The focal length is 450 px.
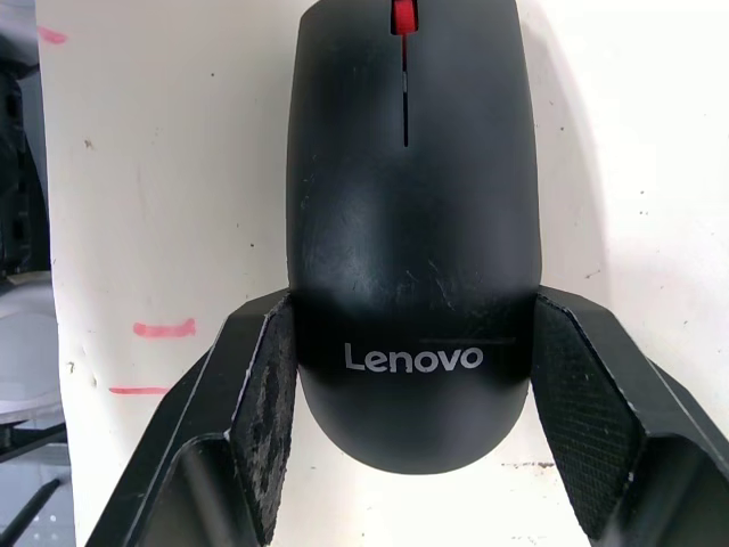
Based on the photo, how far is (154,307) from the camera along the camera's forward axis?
0.473ft

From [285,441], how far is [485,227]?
0.181ft

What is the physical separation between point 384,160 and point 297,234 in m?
0.02

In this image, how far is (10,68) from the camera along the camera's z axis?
11.66 inches

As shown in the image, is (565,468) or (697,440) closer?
(697,440)

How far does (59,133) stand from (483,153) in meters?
0.14

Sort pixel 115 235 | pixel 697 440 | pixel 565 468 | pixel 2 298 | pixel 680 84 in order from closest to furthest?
pixel 697 440
pixel 565 468
pixel 680 84
pixel 115 235
pixel 2 298

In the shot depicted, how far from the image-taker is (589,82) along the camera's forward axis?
0.12 metres

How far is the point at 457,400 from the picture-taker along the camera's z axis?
0.08m

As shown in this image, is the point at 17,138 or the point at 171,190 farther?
the point at 17,138

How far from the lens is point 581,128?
0.12m

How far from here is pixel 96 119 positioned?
140 millimetres

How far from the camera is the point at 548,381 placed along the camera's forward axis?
8.2 cm

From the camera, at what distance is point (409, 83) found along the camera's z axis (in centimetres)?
8.6

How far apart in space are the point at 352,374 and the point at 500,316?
3.0cm

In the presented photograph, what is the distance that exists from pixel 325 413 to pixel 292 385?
0.034 ft

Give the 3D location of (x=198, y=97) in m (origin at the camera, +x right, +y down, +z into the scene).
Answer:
(-0.050, -0.052, 0.134)

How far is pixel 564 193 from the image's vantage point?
122 millimetres

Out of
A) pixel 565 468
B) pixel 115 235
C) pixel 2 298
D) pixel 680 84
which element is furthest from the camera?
pixel 2 298

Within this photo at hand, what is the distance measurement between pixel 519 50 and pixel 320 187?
0.06m

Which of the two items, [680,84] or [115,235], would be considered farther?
[115,235]

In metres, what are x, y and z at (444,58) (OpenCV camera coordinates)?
(0.016, -0.042, 0.087)

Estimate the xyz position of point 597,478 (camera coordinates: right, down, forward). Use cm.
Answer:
(3.4, 3.1, 6.4)
